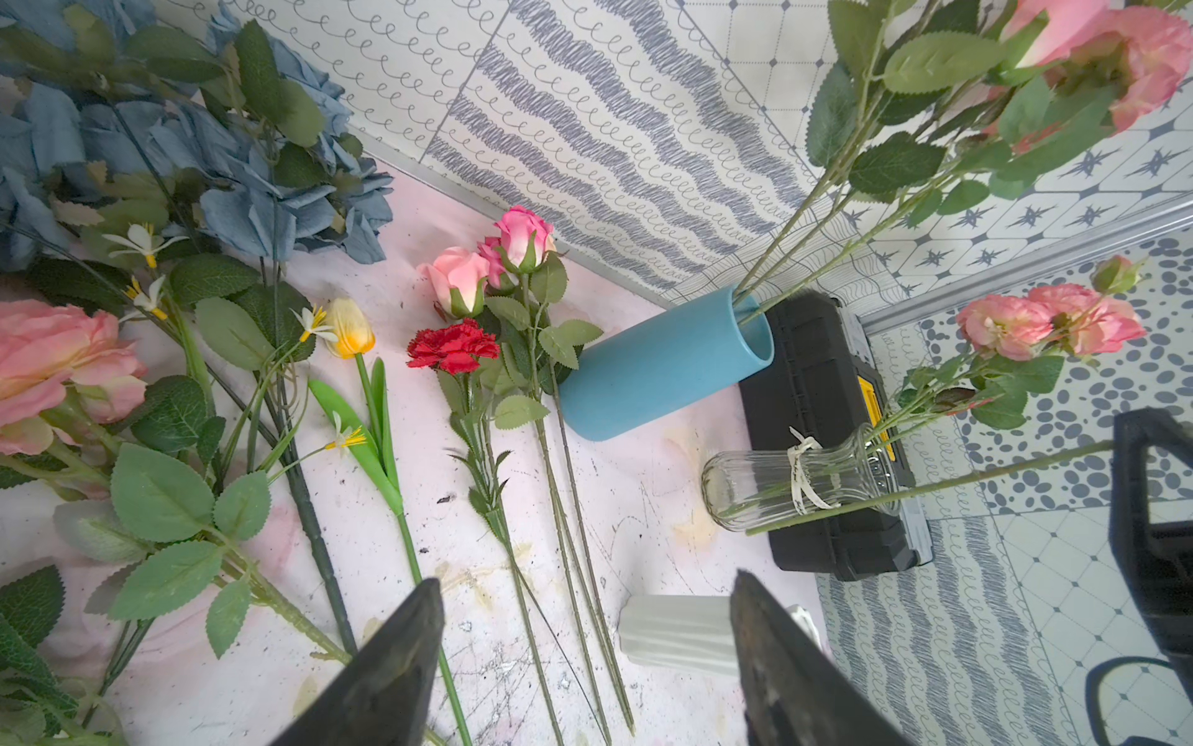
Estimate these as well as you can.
A point further along the ray from the matte blue cylindrical vase seen at (x=685, y=353) past the red carnation lies on which side of the red carnation, left or right?
left

Looking at this photo's reflection in a mirror, which side of the picture is the pink flower seen at (x=1004, y=324) on, right or left?
left

Working up from the photo's lower edge, would the white vase seen at (x=673, y=630) be met later than the matte blue cylindrical vase seen at (x=685, y=353)?
no

Would turning the camera right reduce the error in centring the pink flower seen at (x=1004, y=324)?
yes

Supposing the image were spun a quarter turn twice, would the matte blue cylindrical vase seen at (x=685, y=353) lie to the right or left of the red carnation?
left

